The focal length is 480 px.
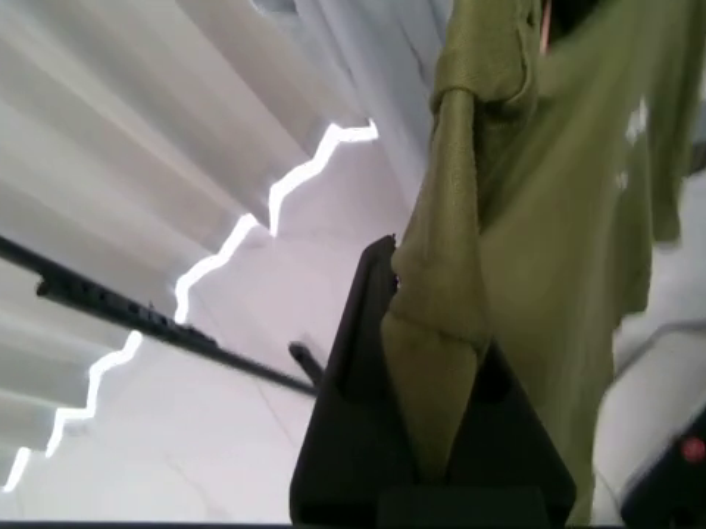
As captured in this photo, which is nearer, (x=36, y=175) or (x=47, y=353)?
(x=36, y=175)

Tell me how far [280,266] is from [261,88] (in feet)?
1.570

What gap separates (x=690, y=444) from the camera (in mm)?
612

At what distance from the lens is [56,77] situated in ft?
3.093

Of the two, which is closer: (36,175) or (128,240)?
(36,175)

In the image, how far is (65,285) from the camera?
1.782 ft

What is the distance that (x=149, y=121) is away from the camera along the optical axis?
1102mm

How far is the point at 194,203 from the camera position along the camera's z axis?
1.319m

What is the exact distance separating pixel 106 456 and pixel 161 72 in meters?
1.024

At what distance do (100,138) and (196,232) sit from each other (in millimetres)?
383

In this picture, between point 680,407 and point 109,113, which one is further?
point 109,113

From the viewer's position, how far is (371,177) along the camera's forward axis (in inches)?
53.76

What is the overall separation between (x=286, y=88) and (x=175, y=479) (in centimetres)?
105.4

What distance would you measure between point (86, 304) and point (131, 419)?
36.01 inches

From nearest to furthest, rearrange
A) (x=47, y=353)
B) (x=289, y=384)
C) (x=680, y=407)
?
1. (x=680, y=407)
2. (x=289, y=384)
3. (x=47, y=353)

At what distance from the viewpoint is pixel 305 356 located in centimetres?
118.1

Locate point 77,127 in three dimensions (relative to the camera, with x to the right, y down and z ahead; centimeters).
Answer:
(-58.8, -29.4, 102.3)

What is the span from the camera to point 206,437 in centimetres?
122.7

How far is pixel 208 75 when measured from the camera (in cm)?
112.9

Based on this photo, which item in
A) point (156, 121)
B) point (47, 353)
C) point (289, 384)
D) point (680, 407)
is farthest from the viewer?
point (47, 353)

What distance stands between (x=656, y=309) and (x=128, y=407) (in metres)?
1.349

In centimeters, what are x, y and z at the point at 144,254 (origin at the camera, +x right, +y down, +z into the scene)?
(-57.7, -2.7, 133.6)

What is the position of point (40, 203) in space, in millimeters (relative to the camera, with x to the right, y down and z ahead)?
(-705, -138, 1083)
